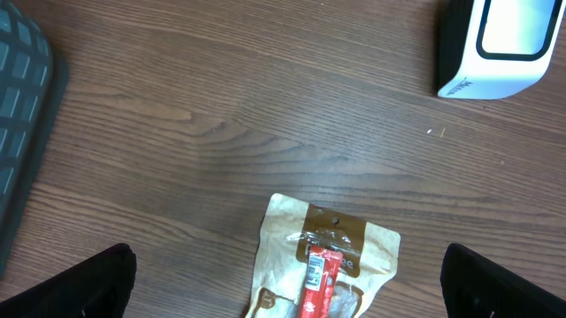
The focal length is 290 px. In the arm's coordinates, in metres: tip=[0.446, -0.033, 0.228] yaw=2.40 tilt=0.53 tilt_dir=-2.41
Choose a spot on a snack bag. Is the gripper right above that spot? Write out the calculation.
Snack bag: at (302, 226)
Where the gripper would land: (272, 203)
Offset right in the image ~ 0.034 m
Offset up in the image ~ -0.023 m
Image right, in the arm's axes = (cos(yaw), sin(yaw)) = (cos(2.40), sin(2.40)) = (-0.737, 0.675)
Image up, in the arm's axes = (-sin(yaw), cos(yaw)) = (-0.675, -0.737)
Move = offset right * image right + offset up * image up = 0.034 * (-0.737, 0.675) + (-0.023) * (-0.675, -0.737) = (-0.010, 0.040) m
Goal = tip + move = (0.446, -0.033) + (-0.010, 0.040) = (0.436, 0.007) m
Distance to move = sqrt((-0.010)**2 + 0.040**2) = 0.041 m
Lined up (within 0.02 m)? 0.041 >= 0.02, so no
